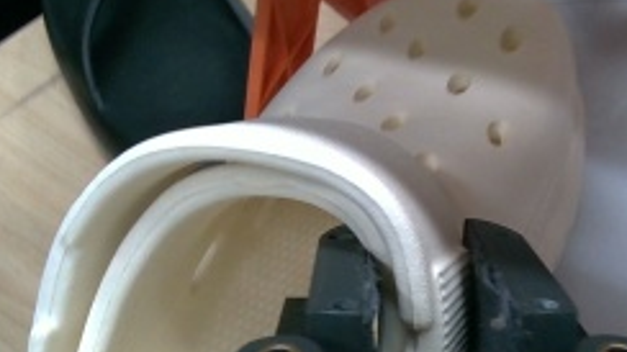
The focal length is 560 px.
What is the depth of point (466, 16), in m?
0.166
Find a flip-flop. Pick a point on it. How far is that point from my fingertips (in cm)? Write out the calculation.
Where the fingertips would meet: pixel (415, 271), depth: about 11.2 cm
Flip-flop: pixel (147, 19), depth: about 29.0 cm
Ahead = object depth - fingertip depth = 29.0 - 11.2 = 17.8 cm
Right of the fingertips: about -12.5 cm
Down from the fingertips: about -12.1 cm
Distance = sqrt(ahead^2 + right^2 + down^2) = sqrt(17.8^2 + (-12.5)^2 + (-12.1)^2) = 24.9 cm
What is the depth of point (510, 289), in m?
0.078
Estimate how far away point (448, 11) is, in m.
0.167
